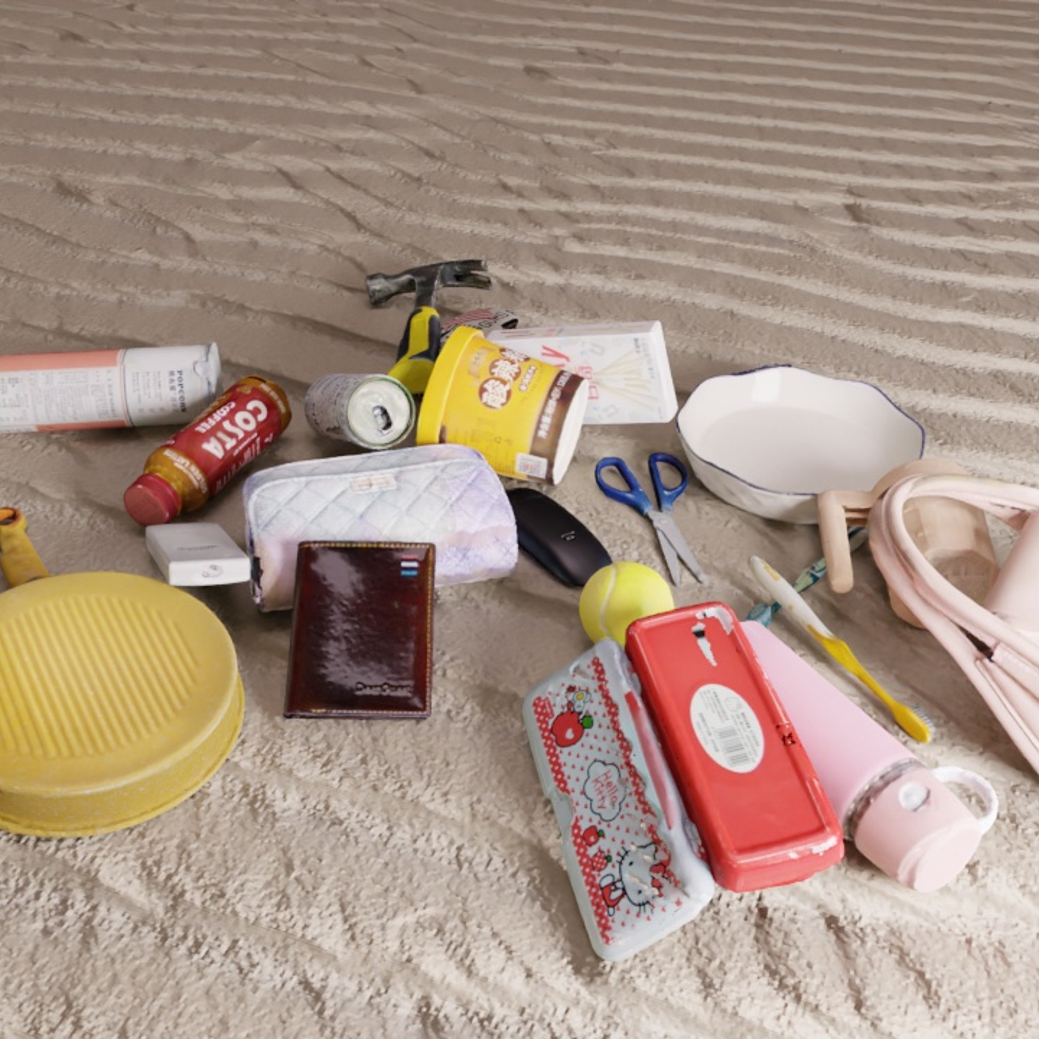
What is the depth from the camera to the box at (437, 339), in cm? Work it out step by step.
Opposite edges: (405, 385), (511, 311)
Physical size across the view ≈ 12.1 cm
Size in the image = √((511 − 405)² + (385 − 311)²) = 129 px
Focal length ≈ 1320 px
Distance from the camera = focal length × physical size ÷ size in the image = 1320 × 12.1 ÷ 129 = 123.8 cm
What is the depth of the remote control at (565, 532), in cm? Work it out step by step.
Opposite edges: (506, 491), (599, 569)
Physical size across the view ≈ 9.4 cm
Size in the image = √((599 − 506)² + (569 − 491)²) = 121 px
Distance from the camera = focal length × physical size ÷ size in the image = 1320 × 9.4 ÷ 121 = 102.5 cm
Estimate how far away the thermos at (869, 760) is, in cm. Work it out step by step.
Opposite edges: (742, 629), (997, 806)
Physical size across the view ≈ 19.1 cm
Size in the image = √((997 − 742)² + (806 − 629)²) = 310 px
Distance from the camera = focal length × physical size ÷ size in the image = 1320 × 19.1 ÷ 310 = 81.3 cm
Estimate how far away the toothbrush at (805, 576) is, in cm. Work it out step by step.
Opposite edges: (755, 621), (863, 527)
Physical size across the view ≈ 10.8 cm
Size in the image = √((863 − 755)² + (621 − 527)²) = 143 px
Distance from the camera = focal length × physical size ÷ size in the image = 1320 × 10.8 ÷ 143 = 99.7 cm
